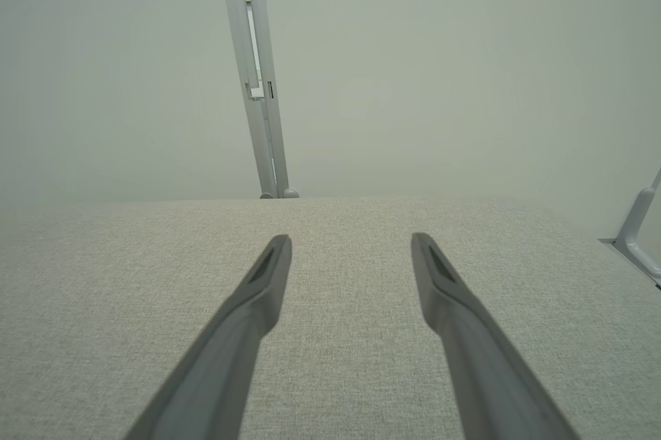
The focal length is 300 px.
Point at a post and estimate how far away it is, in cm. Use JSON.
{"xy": [261, 110], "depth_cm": 70.3}
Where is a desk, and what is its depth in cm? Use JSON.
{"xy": [71, 275], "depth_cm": 30.7}
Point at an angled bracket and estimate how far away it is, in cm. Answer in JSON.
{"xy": [633, 231], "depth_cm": 83.5}
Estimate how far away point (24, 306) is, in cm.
27.0
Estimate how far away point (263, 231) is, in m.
0.37
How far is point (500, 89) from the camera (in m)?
0.67
